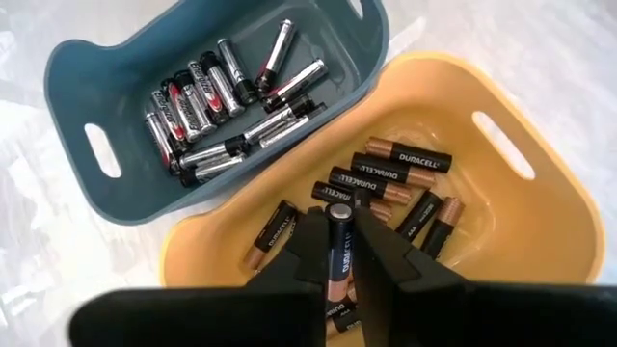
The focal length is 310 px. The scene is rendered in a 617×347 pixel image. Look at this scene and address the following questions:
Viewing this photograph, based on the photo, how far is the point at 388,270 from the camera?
63 mm

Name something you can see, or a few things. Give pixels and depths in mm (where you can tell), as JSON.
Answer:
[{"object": "blue tray", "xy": [71, 71], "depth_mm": 162}, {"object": "orange tray", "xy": [540, 135]}]

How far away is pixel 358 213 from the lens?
98mm

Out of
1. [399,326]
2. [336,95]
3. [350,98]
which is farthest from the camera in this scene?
[336,95]

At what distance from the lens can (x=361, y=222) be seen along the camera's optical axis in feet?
0.30

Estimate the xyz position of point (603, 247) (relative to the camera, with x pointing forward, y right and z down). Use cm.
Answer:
(9.9, 9.5, 2.4)

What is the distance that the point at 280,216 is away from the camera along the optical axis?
17.5cm

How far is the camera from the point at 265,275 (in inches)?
2.47

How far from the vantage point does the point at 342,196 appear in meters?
0.17

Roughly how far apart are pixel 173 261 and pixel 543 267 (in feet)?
0.49

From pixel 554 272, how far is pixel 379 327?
0.08 meters

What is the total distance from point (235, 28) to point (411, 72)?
119 mm

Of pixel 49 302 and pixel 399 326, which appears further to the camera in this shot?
pixel 49 302

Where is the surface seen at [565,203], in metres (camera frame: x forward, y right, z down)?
(0.109, 0.092, 0.011)

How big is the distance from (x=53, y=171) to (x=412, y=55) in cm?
25.3

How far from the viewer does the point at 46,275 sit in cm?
21.9

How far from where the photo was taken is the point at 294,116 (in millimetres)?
178

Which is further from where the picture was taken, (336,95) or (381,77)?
(336,95)
